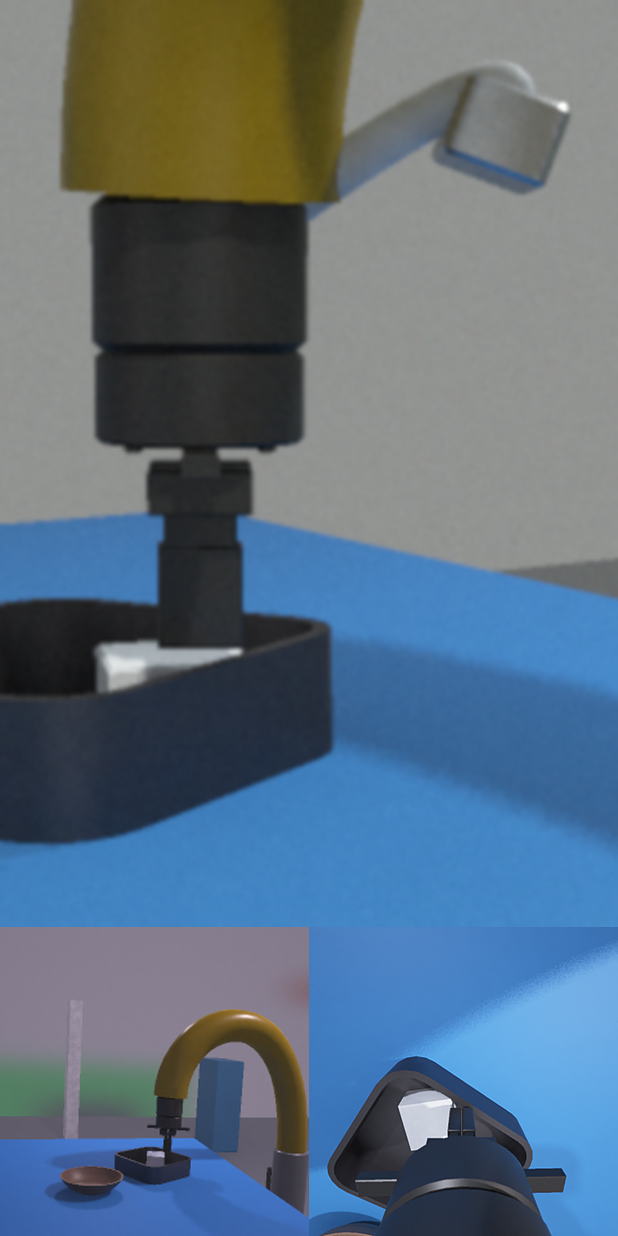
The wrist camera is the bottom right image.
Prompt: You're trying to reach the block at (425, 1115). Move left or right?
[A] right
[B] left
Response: B

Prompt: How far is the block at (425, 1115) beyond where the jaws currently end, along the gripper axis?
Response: 0.006 m

